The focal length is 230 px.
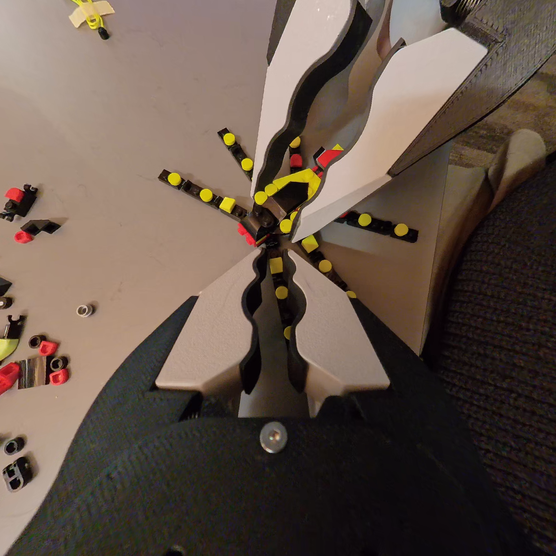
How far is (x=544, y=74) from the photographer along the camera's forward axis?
1.093m

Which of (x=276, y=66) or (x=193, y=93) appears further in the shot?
(x=193, y=93)

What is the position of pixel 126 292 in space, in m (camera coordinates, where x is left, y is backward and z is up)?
(0.096, -0.148, -0.009)

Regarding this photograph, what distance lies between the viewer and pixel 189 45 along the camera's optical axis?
0.190m

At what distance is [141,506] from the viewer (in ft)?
0.134

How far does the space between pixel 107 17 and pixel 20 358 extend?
272 millimetres

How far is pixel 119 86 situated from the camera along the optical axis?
181mm

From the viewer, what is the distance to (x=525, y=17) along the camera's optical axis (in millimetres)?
64

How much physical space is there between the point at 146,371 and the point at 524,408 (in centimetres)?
16.1

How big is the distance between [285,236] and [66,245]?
0.145 meters

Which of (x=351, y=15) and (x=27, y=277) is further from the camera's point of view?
(x=27, y=277)

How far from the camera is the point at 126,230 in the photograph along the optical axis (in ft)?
0.515

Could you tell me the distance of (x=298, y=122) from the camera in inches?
4.57

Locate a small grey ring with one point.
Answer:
(84, 309)

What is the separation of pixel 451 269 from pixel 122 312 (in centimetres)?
21.8

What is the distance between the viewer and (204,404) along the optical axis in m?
0.061

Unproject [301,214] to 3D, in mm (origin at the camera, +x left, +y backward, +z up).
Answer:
(-12, -124, 34)

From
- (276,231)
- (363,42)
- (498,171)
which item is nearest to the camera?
(363,42)
